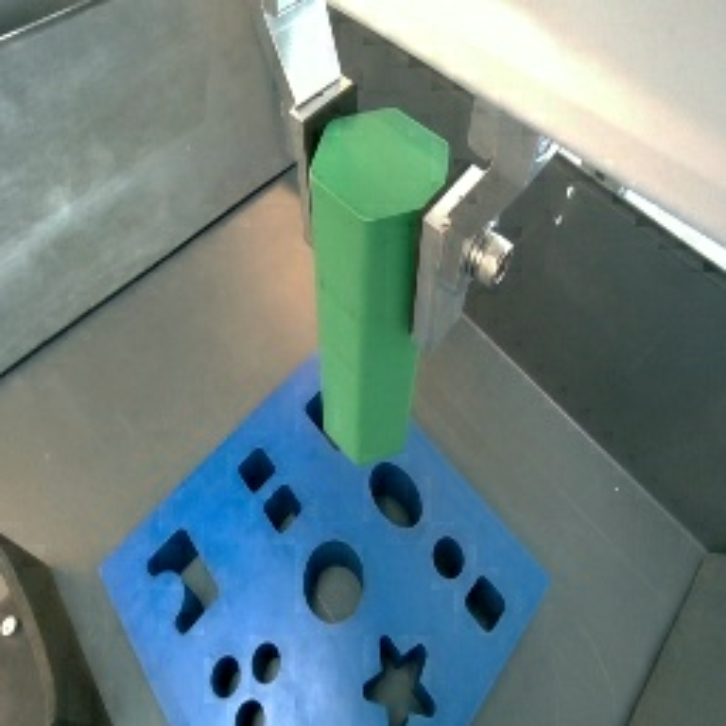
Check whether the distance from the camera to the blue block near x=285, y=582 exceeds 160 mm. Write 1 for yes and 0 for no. 1
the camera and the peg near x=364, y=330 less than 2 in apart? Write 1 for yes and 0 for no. 0
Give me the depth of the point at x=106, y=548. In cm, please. 37.0
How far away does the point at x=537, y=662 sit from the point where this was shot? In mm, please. 335
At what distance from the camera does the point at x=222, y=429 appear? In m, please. 0.420
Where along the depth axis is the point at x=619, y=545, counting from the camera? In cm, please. 37.4
